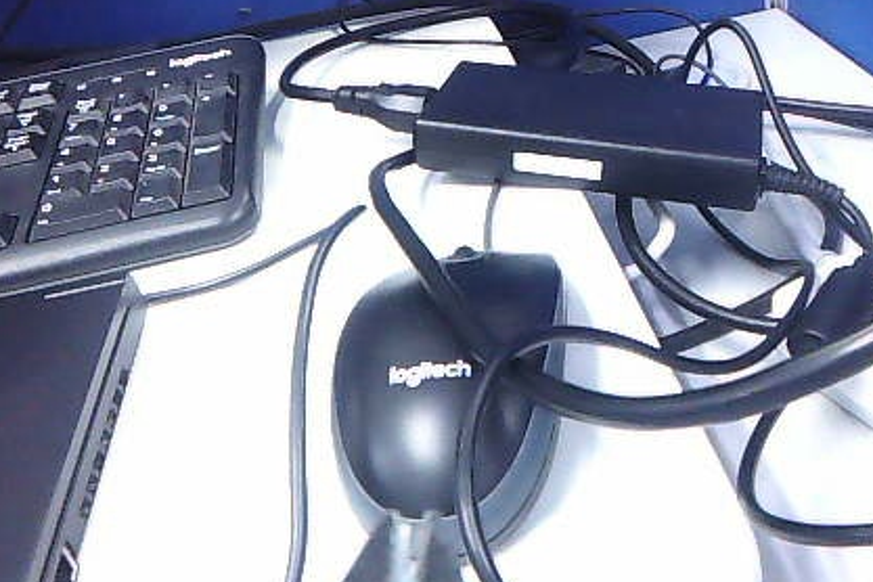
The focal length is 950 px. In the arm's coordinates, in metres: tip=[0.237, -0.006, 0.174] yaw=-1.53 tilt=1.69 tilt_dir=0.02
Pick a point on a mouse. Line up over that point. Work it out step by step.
Mouse: at (442, 377)
Going straight down, the gripper lands: below the picture
Error right in the picture ≈ -0.019 m
Error up in the picture ≈ 0.116 m
Picture right, in the arm's axes = (cos(yaw), sin(yaw)) = (cos(-1.53), sin(-1.53)) = (0.041, -0.999)
Picture up, in the arm's axes = (-sin(yaw), cos(yaw)) = (0.999, 0.041)
Move = error right · picture right + error up · picture up = -0.019 · (0.041, -0.999) + 0.116 · (0.999, 0.041) = (0.115, 0.024) m
Goal = tip + move = (0.237, -0.006) + (0.115, 0.024) = (0.352, 0.018) m
Distance to move = √(0.115² + 0.024²) = 0.117 m
Lined up to begin with (within 0.02 m)? 0.117 ≥ 0.02, so no
